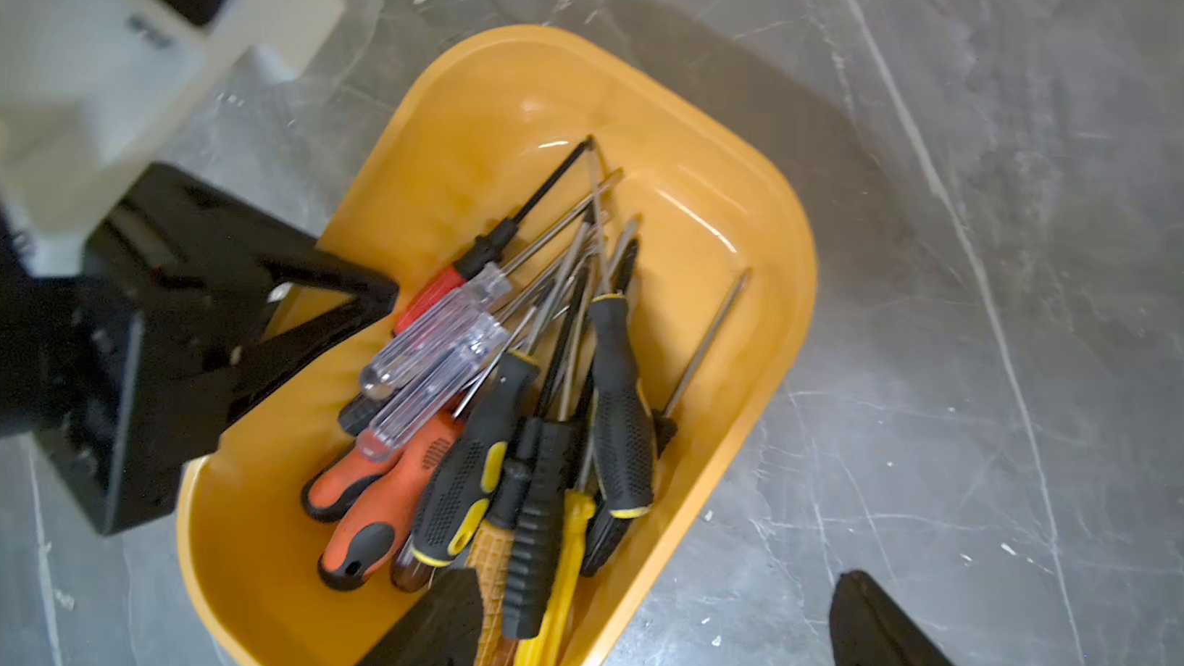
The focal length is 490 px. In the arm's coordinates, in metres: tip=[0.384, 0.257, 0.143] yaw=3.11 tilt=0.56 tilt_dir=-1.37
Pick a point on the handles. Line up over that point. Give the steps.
Handles: pixel (484, 440)
Where the gripper would land: (677, 464)
Error right in the picture ≈ -0.079 m
Error up in the picture ≈ 0.010 m
Picture right, in the arm's axes = (cos(yaw), sin(yaw)) = (cos(3.11), sin(3.11)) = (-1.000, 0.032)
Picture up, in the arm's axes = (-sin(yaw), cos(yaw)) = (-0.032, -1.000)
Move = error right × picture right + error up × picture up = -0.079 × (-1.000, 0.032) + 0.010 × (-0.032, -1.000) = (0.079, -0.013) m
Goal = tip + move = (0.384, 0.257) + (0.079, -0.013) = (0.463, 0.244) m
Length of the move = √(0.079² + (-0.013)²) = 0.080 m
Lined up already (within 0.02 m)? 0.080 ≥ 0.02, so no
